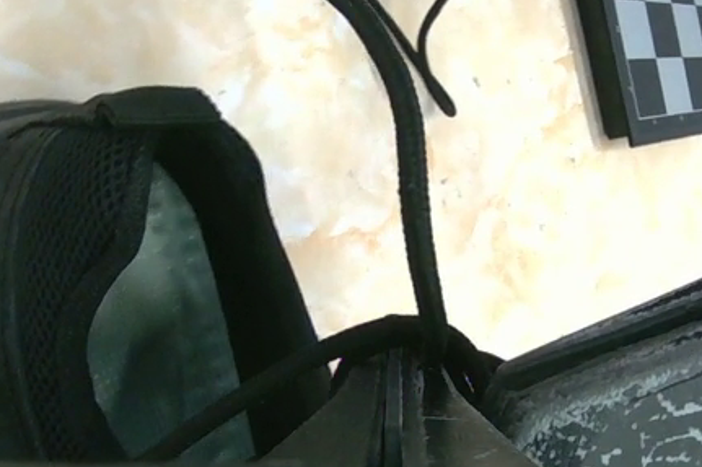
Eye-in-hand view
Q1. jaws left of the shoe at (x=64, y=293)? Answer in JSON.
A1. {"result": false}

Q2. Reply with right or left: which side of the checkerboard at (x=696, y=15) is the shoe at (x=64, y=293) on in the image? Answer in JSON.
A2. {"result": "left"}

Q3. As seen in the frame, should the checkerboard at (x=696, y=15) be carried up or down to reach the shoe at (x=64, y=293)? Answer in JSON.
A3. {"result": "down"}

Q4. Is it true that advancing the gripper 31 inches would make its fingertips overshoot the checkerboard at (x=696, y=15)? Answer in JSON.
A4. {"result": true}

